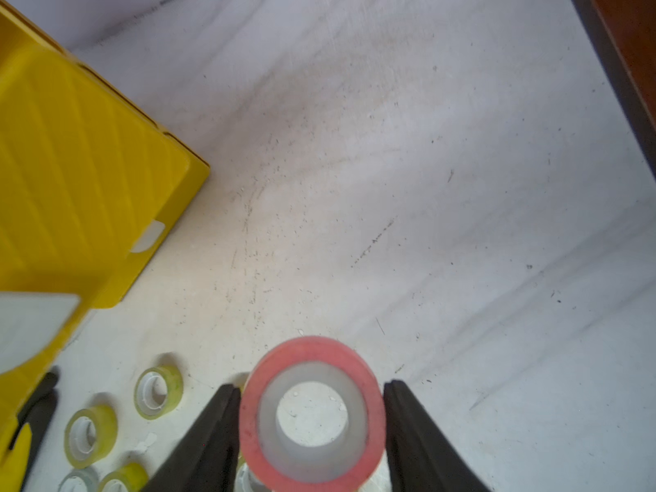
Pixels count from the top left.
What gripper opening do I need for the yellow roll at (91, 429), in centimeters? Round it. 5 cm
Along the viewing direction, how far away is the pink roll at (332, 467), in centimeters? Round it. 8 cm
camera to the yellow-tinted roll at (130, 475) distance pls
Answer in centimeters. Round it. 25 cm
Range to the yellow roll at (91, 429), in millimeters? 288 mm
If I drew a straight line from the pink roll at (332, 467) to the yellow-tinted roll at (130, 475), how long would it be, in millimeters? 280 mm
